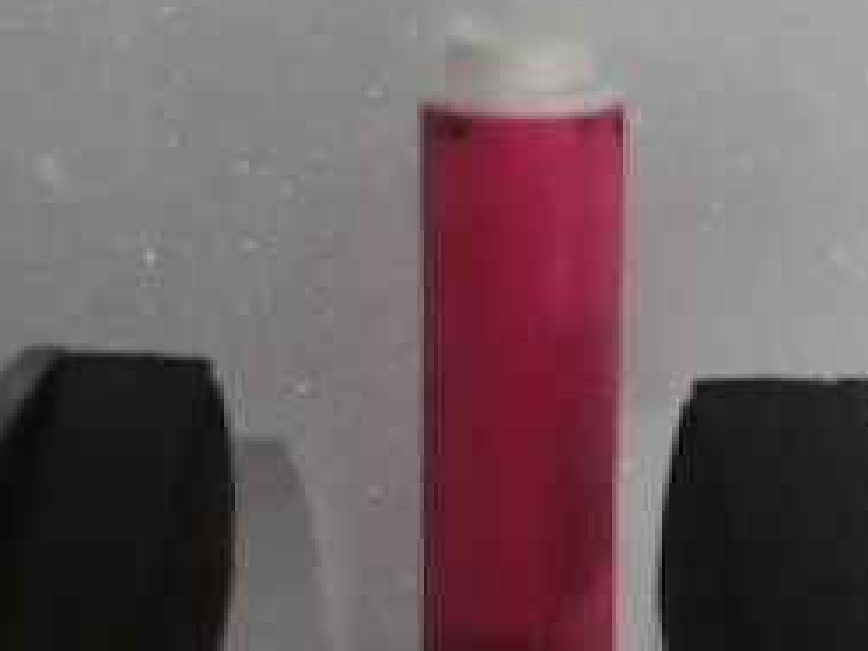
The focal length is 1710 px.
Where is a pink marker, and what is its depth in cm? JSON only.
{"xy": [523, 124], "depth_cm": 12.4}
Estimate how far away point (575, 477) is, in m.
0.128
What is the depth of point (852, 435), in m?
0.108
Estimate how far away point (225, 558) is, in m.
0.120
